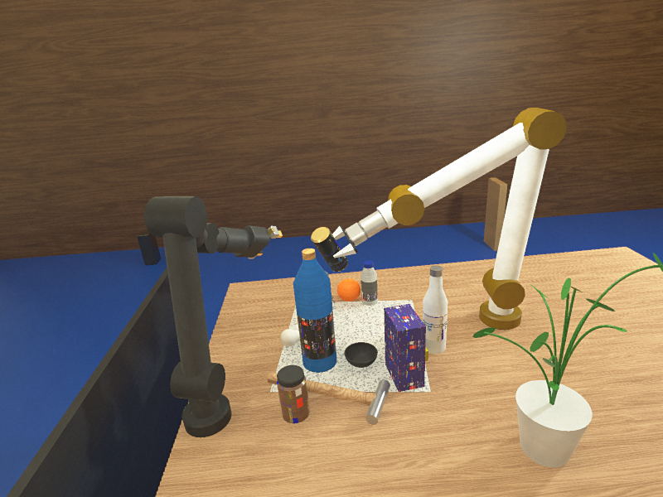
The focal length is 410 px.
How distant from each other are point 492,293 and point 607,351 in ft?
0.976

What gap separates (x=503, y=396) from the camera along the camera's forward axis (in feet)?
2.991

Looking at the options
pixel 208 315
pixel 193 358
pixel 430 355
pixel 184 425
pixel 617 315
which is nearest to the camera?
pixel 193 358

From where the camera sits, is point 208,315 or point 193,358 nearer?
point 193,358

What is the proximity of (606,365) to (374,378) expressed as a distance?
54.7 cm

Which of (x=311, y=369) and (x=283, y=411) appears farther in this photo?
(x=311, y=369)

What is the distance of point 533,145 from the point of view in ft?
3.077

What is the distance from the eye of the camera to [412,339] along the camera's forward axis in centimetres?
89.3

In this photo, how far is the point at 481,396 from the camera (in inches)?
36.07

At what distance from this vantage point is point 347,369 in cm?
102.7

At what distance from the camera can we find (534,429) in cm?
72.0

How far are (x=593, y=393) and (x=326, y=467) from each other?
60.1 cm

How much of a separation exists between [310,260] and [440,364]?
41.9cm

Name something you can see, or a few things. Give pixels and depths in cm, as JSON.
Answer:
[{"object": "bulb", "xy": [289, 337], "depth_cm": 110.7}, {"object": "jar", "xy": [292, 393], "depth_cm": 84.5}, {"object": "box", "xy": [404, 347], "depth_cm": 89.8}, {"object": "bowl", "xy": [360, 354], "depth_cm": 106.9}]

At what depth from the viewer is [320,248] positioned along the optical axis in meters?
1.067

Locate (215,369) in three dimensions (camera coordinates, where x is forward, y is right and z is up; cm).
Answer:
(85.2, -23.8, -24.9)

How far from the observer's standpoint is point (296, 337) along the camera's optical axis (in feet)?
3.661

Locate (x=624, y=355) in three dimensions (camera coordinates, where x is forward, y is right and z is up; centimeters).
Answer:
(100.2, 71.0, -26.0)
